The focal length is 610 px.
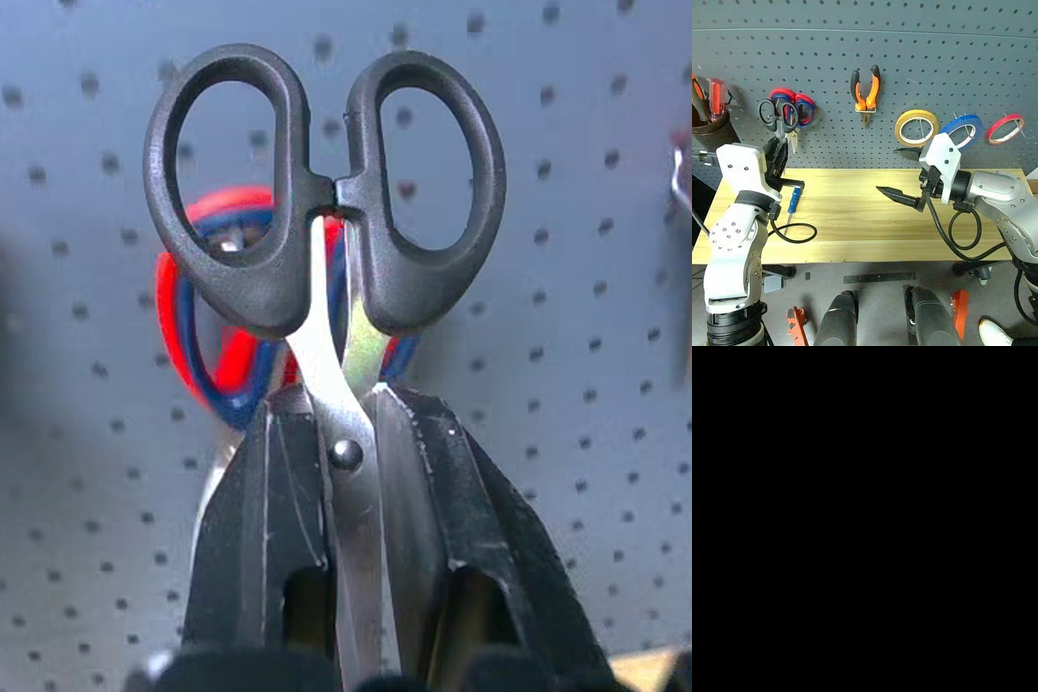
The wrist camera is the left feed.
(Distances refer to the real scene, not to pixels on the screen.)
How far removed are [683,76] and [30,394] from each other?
25.9 centimetres

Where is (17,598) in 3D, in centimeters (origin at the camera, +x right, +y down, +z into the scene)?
(-15.8, 12.2, 27.5)

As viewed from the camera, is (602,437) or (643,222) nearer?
(643,222)

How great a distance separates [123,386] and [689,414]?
239mm

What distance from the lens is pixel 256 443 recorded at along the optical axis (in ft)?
0.266

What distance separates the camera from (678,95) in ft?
0.689

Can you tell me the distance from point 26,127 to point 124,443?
12.4 centimetres

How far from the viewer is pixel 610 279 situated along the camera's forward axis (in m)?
0.236

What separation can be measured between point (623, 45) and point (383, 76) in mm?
137

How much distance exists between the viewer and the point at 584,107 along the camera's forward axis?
0.679 ft

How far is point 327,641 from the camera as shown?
6.7cm

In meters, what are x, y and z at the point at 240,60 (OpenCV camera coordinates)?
(-0.017, -0.048, 0.099)

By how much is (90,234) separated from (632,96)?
188mm

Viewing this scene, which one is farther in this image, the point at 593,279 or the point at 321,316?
the point at 593,279

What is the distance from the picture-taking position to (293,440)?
0.263 feet

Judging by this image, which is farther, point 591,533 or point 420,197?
point 591,533

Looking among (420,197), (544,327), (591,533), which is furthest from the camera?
(591,533)

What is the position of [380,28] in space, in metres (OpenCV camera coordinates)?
(0.010, -0.098, 0.187)

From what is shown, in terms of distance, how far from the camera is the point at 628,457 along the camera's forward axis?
278 millimetres

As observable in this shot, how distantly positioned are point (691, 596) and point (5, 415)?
346mm

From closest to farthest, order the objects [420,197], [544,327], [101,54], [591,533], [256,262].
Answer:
[256,262]
[101,54]
[420,197]
[544,327]
[591,533]

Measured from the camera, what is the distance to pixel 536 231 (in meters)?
0.224

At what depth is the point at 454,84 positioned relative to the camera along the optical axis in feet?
0.348
